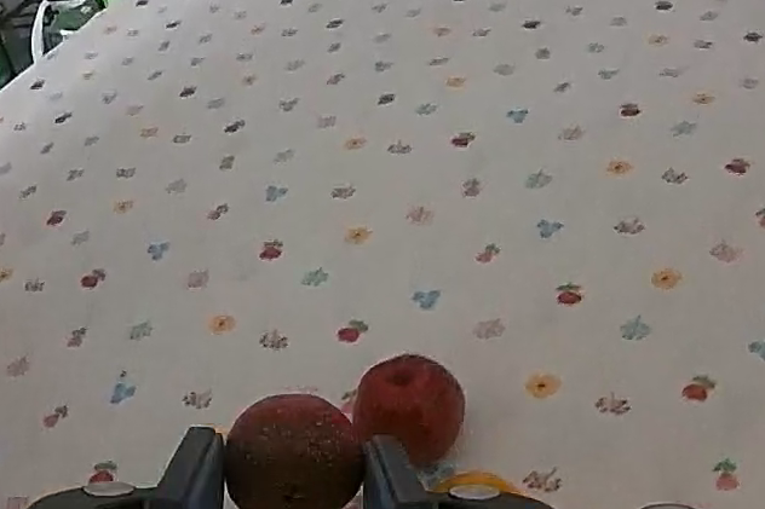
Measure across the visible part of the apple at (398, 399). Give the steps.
Actual size ≈ 2.4 cm
Opposite edges: (361, 380), (461, 431)
Size in pixels = √((461 - 361)² + (431 - 380)²) = 112 px
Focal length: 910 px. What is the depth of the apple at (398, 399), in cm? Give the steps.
Depth = focal length · actual size / size in pixels = 910 · 2.4 / 112 = 19.5 cm
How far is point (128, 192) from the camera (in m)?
0.319
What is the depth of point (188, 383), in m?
0.234
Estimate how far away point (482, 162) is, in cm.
28.1
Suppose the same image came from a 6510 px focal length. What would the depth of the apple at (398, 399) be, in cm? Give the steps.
Depth = focal length · actual size / size in pixels = 6510 · 2.4 / 112 = 139.5 cm
